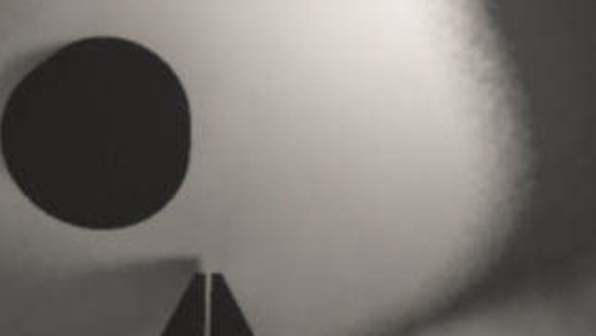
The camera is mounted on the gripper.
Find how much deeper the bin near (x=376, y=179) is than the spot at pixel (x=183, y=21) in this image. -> Approx. 2.3 centimeters.
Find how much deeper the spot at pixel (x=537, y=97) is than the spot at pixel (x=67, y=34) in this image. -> Approx. 2.6 centimeters.
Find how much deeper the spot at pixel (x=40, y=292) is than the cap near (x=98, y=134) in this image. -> Approx. 3.2 centimeters.
